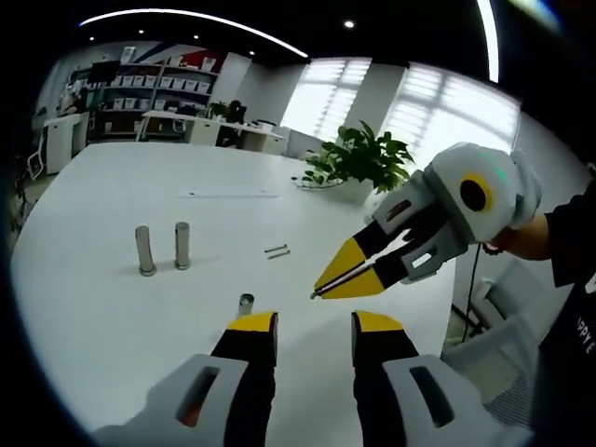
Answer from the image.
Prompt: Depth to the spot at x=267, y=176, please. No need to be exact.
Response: 0.75 m.

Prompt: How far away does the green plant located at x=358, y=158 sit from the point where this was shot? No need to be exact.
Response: 0.76 m.

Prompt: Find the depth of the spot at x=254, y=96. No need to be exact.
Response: 4.63 m.

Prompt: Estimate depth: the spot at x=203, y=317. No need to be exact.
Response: 0.19 m.

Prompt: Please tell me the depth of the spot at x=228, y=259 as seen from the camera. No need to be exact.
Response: 0.29 m.

